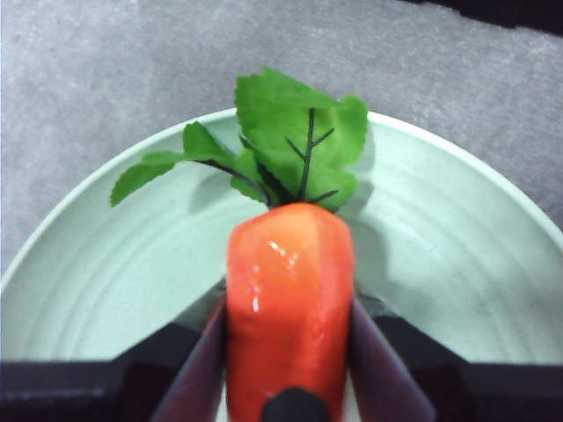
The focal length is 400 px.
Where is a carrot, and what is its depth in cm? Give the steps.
Pixel: (290, 257)
Edges: (290, 204), (290, 386)
Span in the image = 386 - 204 = 182 px
Physical span ≈ 4.6 cm
Distance from the camera = focal length * physical span / span in the image = 400 * 4.6 / 182 = 10.1 cm
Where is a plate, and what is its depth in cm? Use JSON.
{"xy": [456, 248], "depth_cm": 13.4}
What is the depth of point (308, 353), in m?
0.095
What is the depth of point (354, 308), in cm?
10.9
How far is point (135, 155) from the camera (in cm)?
14.1
